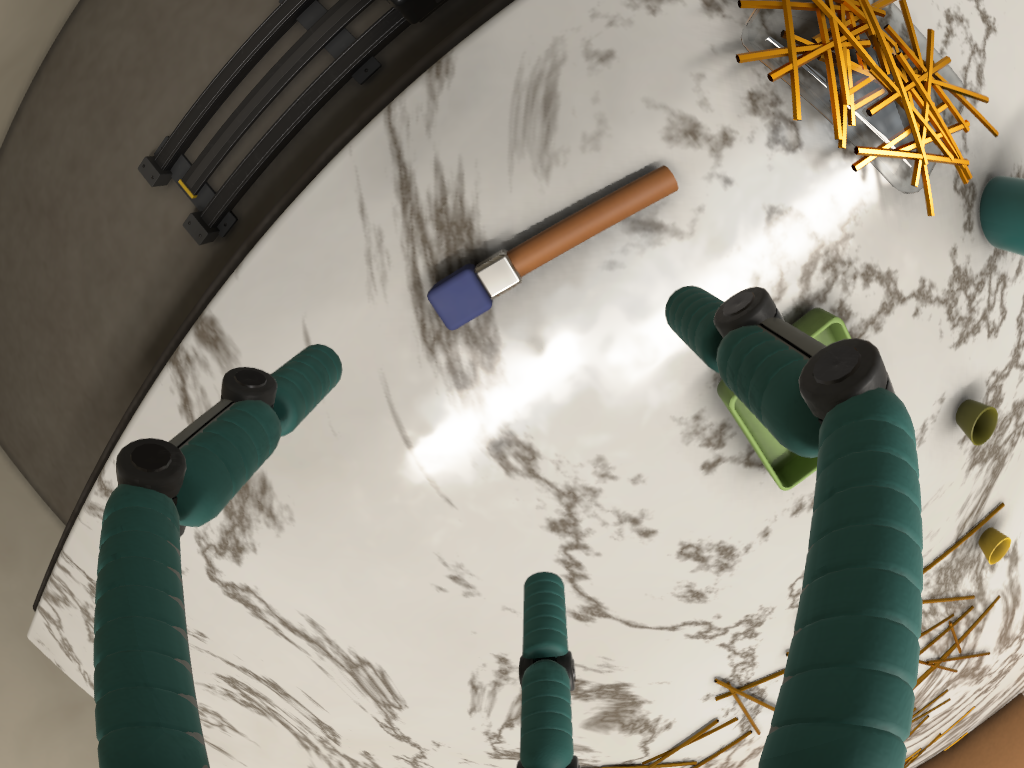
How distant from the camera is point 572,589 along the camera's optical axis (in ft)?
1.244

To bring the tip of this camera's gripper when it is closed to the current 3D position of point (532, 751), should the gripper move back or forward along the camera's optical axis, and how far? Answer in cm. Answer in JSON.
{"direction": "back", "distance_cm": 4.6}

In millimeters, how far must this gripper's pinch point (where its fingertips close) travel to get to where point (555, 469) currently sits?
177

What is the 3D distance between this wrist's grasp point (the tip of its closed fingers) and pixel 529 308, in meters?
0.144

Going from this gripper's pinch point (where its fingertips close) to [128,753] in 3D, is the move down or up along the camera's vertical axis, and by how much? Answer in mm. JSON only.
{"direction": "down", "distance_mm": 27}

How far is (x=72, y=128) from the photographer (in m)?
0.900

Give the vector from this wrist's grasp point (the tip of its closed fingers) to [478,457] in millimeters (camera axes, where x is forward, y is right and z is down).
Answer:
(169, -23, 31)

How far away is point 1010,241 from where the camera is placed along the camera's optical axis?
0.745 feet

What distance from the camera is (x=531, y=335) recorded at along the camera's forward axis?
0.303 metres

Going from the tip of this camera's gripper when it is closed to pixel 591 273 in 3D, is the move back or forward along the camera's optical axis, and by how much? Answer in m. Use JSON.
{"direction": "forward", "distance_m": 0.121}

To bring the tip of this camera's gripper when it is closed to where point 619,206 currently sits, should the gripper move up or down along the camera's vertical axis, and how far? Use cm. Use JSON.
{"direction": "up", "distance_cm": 11.1}

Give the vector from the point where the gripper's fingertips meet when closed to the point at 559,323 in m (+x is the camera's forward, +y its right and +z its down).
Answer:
(0.133, 0.027, -0.053)

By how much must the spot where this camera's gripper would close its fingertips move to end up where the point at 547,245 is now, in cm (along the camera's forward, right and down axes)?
(9.8, 1.7, -9.0)

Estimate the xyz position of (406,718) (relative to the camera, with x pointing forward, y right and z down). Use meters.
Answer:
(0.467, -0.114, 0.361)

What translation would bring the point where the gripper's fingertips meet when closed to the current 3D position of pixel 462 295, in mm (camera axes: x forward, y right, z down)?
(102, -27, -64)

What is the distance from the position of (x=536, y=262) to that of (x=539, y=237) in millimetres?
14

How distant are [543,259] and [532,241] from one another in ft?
0.037

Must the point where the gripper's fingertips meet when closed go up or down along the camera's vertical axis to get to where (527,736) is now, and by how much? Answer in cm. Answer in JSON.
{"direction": "down", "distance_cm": 8.5}

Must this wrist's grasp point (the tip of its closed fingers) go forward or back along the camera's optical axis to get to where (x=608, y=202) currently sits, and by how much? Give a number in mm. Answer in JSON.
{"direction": "forward", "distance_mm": 91}

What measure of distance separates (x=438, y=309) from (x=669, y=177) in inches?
5.62
